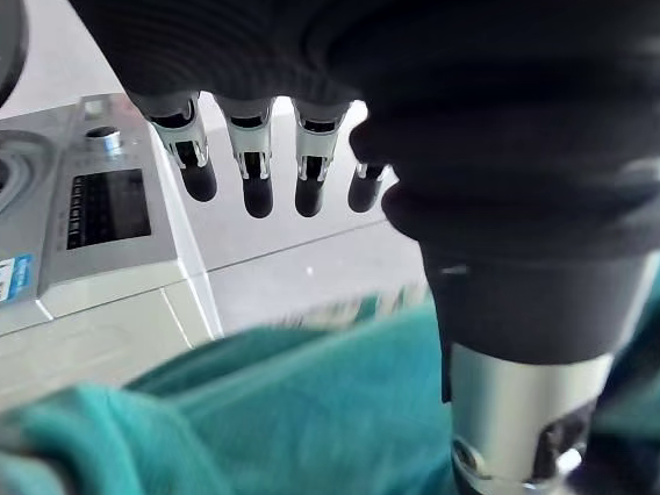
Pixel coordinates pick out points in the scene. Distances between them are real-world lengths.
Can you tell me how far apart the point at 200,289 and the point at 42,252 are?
0.15m

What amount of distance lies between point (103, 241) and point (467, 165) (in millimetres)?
389

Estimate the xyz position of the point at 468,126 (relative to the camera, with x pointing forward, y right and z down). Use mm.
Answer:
(52, 20, -17)

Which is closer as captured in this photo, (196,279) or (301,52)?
(301,52)

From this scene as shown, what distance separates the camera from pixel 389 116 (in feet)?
0.20

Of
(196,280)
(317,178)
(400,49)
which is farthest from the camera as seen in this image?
(196,280)

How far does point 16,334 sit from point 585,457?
434 mm

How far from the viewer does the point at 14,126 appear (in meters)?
0.63

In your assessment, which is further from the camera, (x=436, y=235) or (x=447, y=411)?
(x=447, y=411)

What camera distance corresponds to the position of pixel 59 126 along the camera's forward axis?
608 millimetres

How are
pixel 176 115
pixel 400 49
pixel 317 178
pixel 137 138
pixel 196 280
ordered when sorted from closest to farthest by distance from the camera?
pixel 400 49
pixel 176 115
pixel 317 178
pixel 196 280
pixel 137 138

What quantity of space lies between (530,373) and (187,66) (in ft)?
0.32

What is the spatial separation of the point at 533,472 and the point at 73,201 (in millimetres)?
490

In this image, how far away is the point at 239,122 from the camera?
0.509 feet

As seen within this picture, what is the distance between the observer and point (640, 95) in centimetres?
4.4

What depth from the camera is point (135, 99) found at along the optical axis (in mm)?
113

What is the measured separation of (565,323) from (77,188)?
0.52m

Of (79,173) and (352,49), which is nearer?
(352,49)

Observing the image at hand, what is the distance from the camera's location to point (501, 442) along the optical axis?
7.2 centimetres

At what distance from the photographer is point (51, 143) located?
0.56 metres

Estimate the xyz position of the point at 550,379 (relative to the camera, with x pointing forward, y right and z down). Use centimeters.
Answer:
(6.7, 4.2, 2.5)

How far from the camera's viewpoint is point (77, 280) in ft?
1.04

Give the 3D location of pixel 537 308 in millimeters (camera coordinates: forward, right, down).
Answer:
(62, 36, 11)
